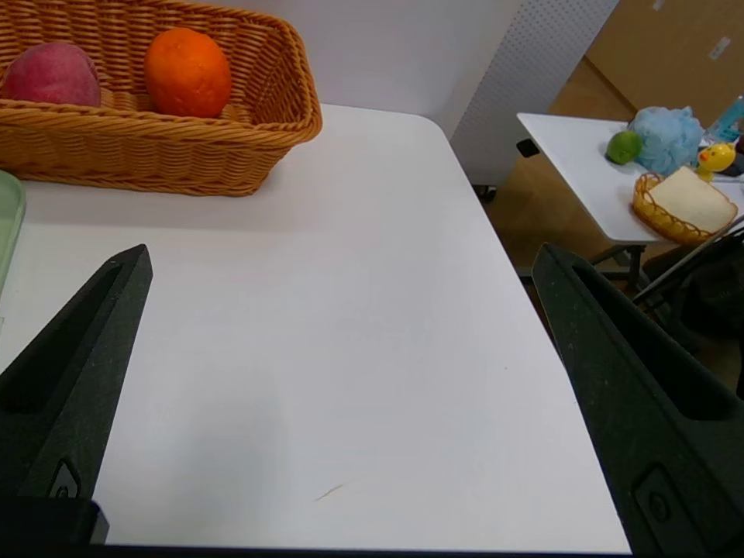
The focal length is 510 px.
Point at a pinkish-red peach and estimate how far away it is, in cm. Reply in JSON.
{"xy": [49, 76], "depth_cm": 35.2}
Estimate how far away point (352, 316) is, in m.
0.373
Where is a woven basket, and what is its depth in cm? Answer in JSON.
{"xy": [115, 146], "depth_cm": 35.4}
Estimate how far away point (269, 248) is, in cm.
40.1
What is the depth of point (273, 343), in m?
0.343
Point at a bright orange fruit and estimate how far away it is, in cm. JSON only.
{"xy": [187, 72], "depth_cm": 40.4}
